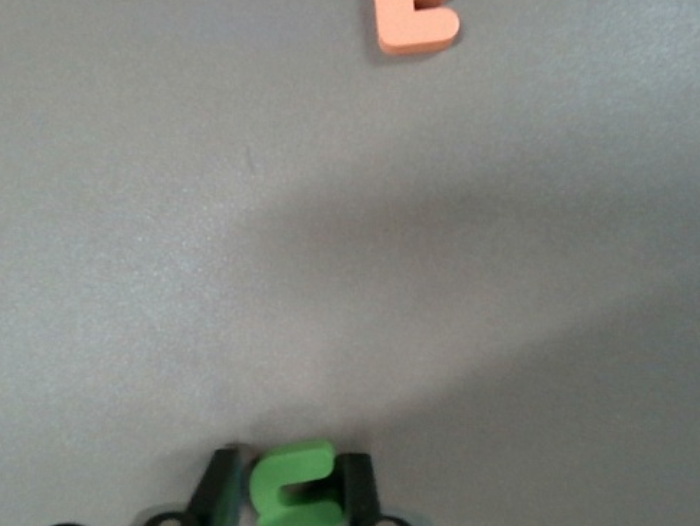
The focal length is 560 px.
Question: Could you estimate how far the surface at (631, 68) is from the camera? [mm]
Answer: around 150 mm

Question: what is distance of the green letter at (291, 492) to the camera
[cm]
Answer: around 15.2 cm

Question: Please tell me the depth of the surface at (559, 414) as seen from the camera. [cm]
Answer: around 15.3 cm

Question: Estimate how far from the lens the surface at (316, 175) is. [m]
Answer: around 0.153 m

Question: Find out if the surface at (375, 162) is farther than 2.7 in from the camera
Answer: yes

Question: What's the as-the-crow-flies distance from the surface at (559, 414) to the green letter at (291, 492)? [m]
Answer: around 0.077 m

